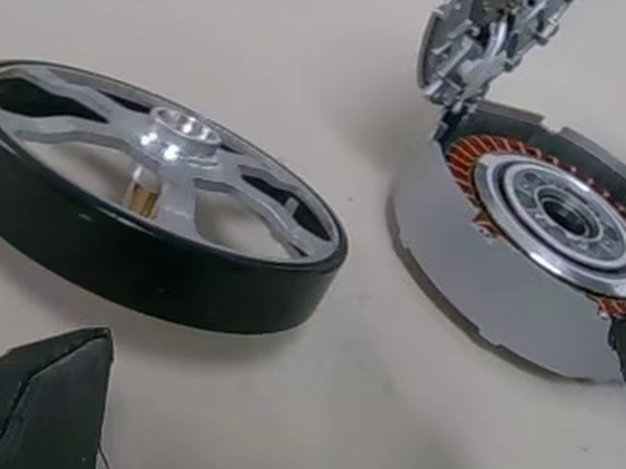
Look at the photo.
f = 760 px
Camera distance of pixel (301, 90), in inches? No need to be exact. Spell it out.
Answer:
eight inches
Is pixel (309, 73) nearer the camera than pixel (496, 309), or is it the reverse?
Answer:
pixel (496, 309)
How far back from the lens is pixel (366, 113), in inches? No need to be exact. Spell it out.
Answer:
nine inches
